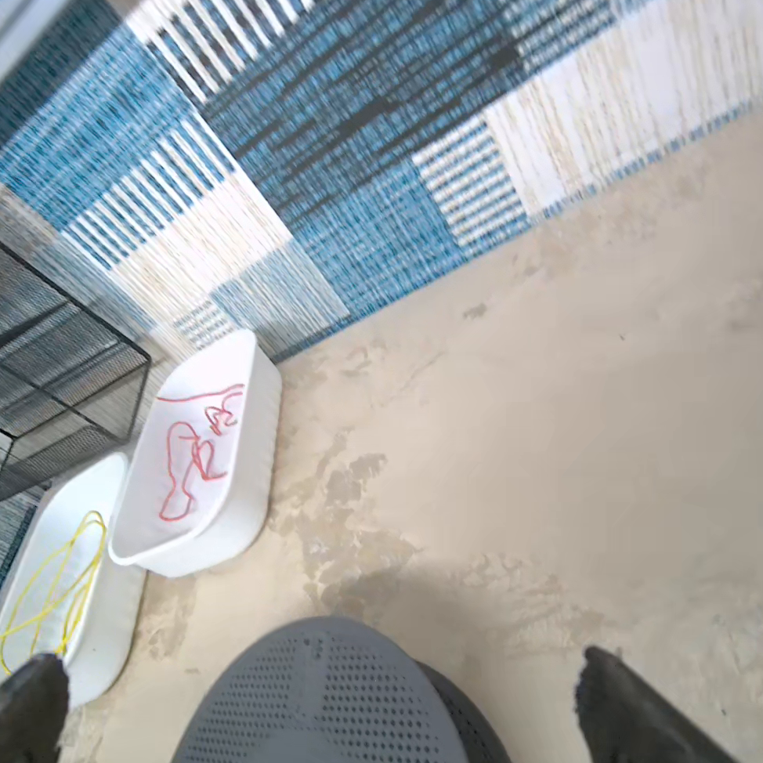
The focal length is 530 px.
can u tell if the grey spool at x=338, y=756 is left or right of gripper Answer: right
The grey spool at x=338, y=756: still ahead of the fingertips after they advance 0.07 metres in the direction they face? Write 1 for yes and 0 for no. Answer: 1
